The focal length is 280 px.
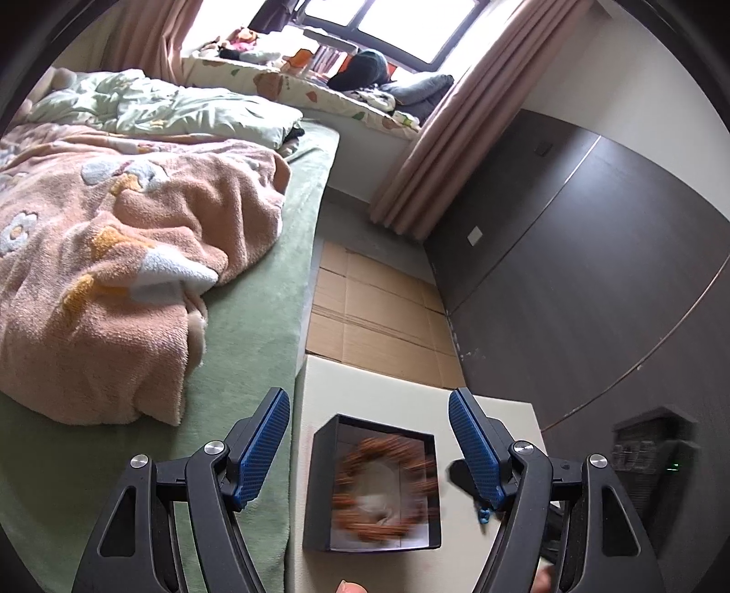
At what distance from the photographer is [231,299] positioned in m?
0.31

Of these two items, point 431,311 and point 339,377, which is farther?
point 431,311

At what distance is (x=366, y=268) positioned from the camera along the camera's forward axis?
1346 millimetres

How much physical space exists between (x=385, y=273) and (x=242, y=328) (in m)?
1.15

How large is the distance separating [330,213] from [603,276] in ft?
4.56

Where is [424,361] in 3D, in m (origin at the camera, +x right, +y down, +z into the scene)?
(0.232, 0.179, 1.101)

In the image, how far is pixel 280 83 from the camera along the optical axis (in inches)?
42.12

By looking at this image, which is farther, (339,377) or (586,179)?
(586,179)

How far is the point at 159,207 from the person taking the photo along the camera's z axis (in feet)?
0.78

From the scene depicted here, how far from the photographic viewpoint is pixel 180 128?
43.4 centimetres

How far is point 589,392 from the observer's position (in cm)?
61.1

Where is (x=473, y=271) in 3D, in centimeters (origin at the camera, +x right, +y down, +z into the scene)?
(52.6, -22.7, 130.1)

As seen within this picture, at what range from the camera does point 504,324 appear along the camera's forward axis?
40.42 inches

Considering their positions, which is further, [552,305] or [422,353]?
[422,353]

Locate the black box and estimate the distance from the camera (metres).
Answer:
(320,479), 0.200 metres

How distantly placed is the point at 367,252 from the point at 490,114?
3.550 ft

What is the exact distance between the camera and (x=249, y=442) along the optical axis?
3.08 inches

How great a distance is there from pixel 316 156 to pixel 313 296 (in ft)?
1.68
